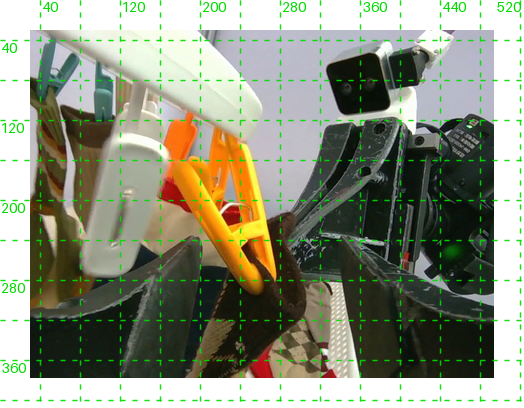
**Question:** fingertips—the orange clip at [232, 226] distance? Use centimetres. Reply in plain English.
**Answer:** The gap between the jaw tips and the orange clip at [232, 226] is about 3.9 cm.

